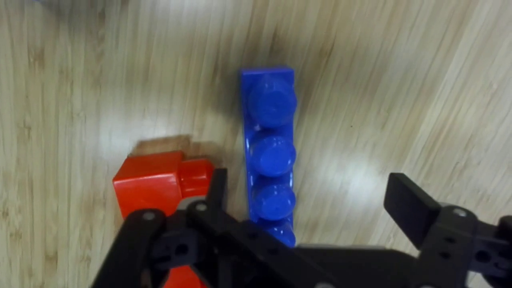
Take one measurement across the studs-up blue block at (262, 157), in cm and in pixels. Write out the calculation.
True size: about 3.0 cm
Edge pixels: (245, 159), (295, 156)
Apparent size = sqrt((295 - 245)^2 + (159 - 156)^2) = 50 px
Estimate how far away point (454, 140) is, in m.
0.221
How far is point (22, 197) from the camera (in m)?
0.203
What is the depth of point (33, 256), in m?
0.223
